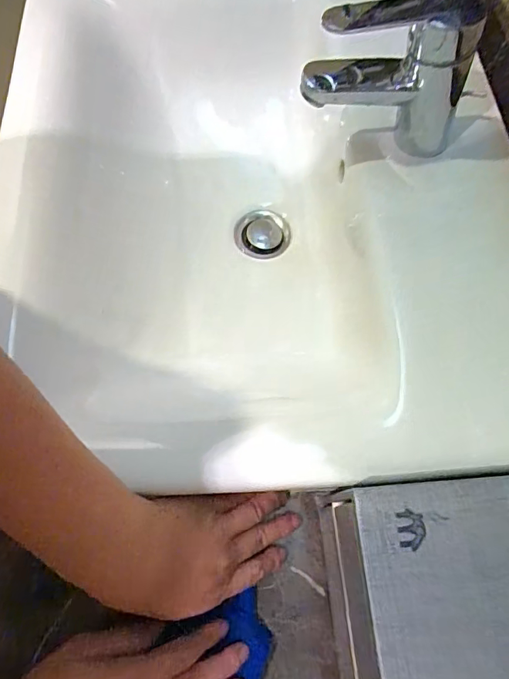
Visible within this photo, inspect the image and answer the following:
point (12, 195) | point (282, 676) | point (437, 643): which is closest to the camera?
point (437, 643)

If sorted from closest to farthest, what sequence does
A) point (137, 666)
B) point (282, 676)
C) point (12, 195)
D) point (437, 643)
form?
point (437, 643) < point (137, 666) < point (282, 676) < point (12, 195)

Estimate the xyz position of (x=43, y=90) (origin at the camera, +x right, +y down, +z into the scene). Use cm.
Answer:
(-33.5, -39.6, 71.5)

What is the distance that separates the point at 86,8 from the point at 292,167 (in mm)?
311

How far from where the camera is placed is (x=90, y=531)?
256 millimetres

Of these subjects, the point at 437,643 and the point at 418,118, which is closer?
the point at 437,643

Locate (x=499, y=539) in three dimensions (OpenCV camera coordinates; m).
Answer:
(0.132, 0.108, 0.255)

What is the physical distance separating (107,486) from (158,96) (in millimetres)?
626

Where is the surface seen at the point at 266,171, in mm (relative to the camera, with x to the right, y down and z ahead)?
(14, -191, 519)

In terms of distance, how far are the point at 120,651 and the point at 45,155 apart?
0.399m

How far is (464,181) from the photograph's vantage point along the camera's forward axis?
40.6 centimetres

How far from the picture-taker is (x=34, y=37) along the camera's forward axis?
24.69 inches

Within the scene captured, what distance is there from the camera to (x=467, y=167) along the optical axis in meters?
0.401

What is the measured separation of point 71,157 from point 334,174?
24.9cm

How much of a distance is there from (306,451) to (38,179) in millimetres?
358

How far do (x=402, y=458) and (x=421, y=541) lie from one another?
0.057m

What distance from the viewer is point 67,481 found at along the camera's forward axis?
0.824 ft

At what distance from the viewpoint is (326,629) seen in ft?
1.149

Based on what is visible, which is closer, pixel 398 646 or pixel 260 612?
pixel 398 646

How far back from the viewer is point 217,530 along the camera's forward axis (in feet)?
1.000

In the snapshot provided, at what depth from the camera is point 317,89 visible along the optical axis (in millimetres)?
345

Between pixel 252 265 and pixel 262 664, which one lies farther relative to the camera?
pixel 252 265

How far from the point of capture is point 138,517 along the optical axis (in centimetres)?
26.8
